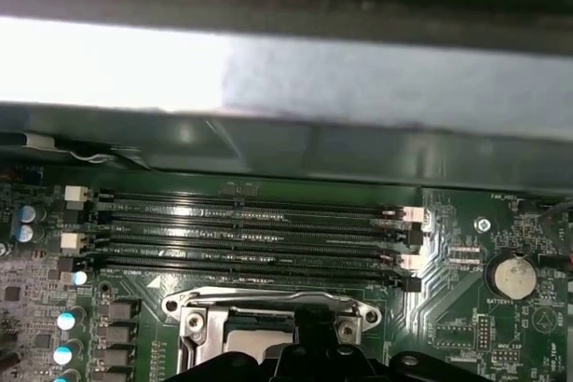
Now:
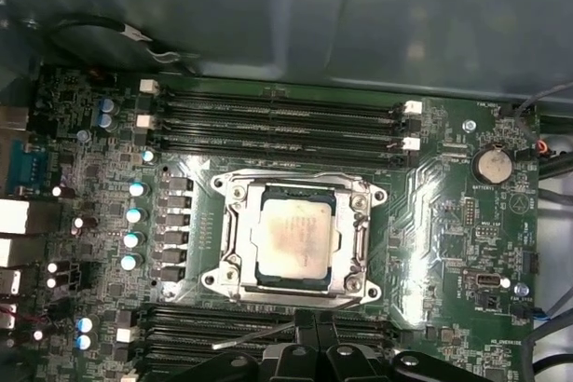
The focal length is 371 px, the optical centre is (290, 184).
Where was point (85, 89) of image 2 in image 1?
[3, 188]
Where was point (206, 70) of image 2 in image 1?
[154, 162]
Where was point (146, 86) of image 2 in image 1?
[72, 194]
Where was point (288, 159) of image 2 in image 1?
[257, 275]
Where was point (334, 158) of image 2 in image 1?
[315, 273]
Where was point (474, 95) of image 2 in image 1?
[488, 187]
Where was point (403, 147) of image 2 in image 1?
[401, 265]
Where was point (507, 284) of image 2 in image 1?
out of view
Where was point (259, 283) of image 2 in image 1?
out of view
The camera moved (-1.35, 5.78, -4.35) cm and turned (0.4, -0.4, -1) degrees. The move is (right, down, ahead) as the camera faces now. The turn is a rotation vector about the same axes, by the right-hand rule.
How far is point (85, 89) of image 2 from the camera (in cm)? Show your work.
Same point in image 1: (3, 188)
Lens distortion: small
With the camera's turn undone = (3, 188) rotated by (-0.4, 0.4, 1) degrees = (7, 186)
Shift in y = 186 - 89 = 97 px
Pixels from centre = 186 - 184 = 2 px
Depth = (focal length * move down - pixels from centre * move ahead) / shift = (371 * 5.78 - 2 * (-4.35)) / 97 = (2144.38 - (-8.7)) / 97 = 2153.08 / 97 = 22.2 cm
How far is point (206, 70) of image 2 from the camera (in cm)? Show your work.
Same point in image 1: (154, 162)
Lens distortion: small
With the camera's turn undone = (154, 162) rotated by (-0.4, 0.4, 1) degrees = (157, 162)
Shift in y = 162 - 70 = 92 px
Pixels from centre = 162 - 184 = -22 px
Depth = (focal length * move down - pixels from centre * move ahead) / shift = (371 * 5.78 - (-22) * (-4.35)) / 92 = (2144.38 - 95.7) / 92 = 2048.68 / 92 = 22.3 cm
